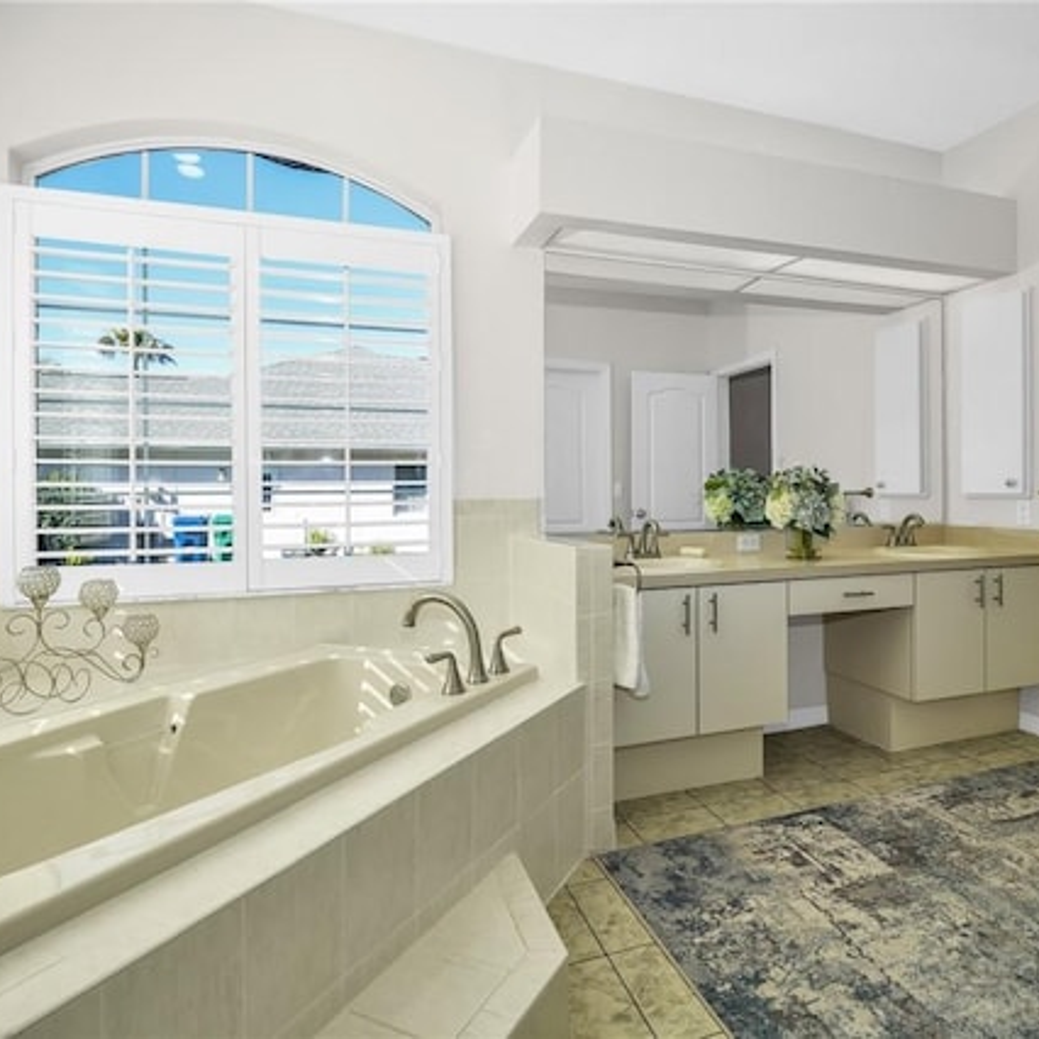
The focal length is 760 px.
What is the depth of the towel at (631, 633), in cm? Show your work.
Opposite edges: (631, 584), (631, 696)
True size ≈ 35.3 cm
Size in pixels = 696 − 584 = 112 px
Depth = focal length × true size / size in pixels = 760 × 35.3 / 112 = 239.5 cm
